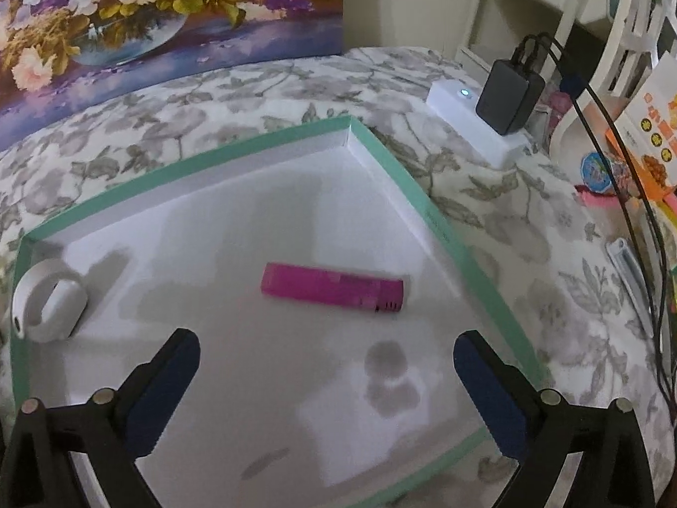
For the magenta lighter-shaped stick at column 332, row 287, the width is 2.0 cm.
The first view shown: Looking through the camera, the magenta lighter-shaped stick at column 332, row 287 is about 16.8 cm away.
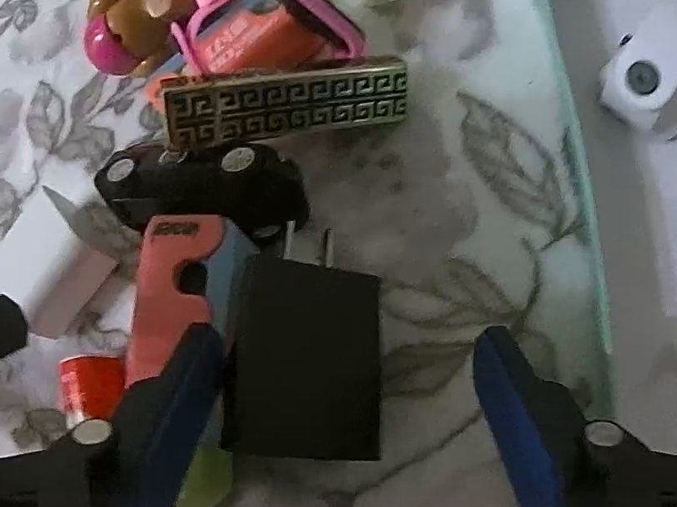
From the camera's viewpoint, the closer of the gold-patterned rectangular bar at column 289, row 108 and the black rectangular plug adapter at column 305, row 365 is the black rectangular plug adapter.
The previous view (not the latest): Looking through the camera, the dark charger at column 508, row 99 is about 21.2 cm away.
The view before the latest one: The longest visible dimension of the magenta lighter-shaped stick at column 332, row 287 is 8.0 cm.
